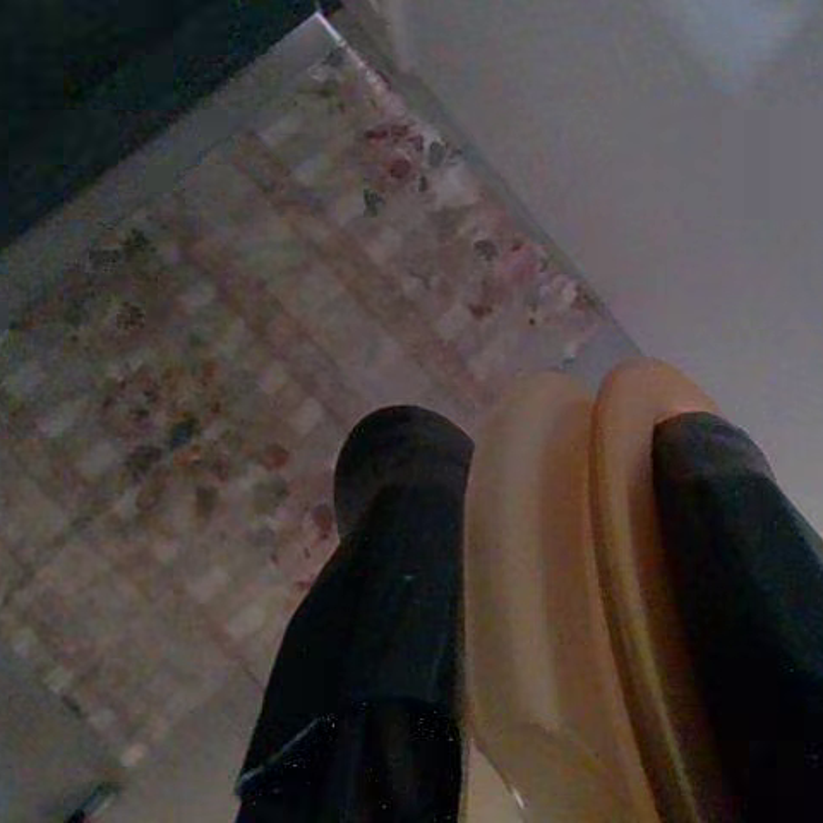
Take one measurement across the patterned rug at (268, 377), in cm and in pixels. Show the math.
Physical span ~ 64.7 cm
Endpoints: (0, 628), (478, 182)
Apparent span = sqrt((478 - 0)**2 + (628 - 182)**2) = 654 px
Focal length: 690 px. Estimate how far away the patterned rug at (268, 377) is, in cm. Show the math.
Distance from the camera = focal length * physical span / apparent span = 690 * 64.7 / 654 = 68.3 cm
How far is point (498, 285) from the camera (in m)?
0.706
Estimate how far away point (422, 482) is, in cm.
7.0
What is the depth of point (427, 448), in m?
0.078
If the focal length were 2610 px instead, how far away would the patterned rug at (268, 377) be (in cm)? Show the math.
Distance from the camera = focal length * physical span / apparent span = 2610 * 64.7 / 654 = 258.2 cm
